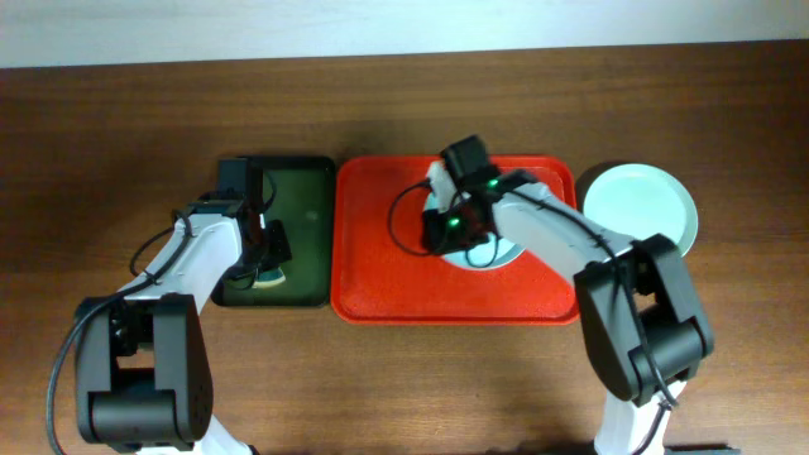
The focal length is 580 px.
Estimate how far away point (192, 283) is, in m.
0.526
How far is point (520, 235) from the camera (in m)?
0.639
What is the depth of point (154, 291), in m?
0.493
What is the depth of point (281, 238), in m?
0.846
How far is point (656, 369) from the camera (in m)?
0.494
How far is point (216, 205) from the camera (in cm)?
66.7
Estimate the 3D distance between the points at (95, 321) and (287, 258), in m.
0.386
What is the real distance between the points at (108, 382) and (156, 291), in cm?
8.0
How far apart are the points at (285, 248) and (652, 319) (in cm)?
51.8
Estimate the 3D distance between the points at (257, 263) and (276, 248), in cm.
4.1
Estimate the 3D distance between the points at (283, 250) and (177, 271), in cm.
31.5
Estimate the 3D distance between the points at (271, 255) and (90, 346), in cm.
38.5
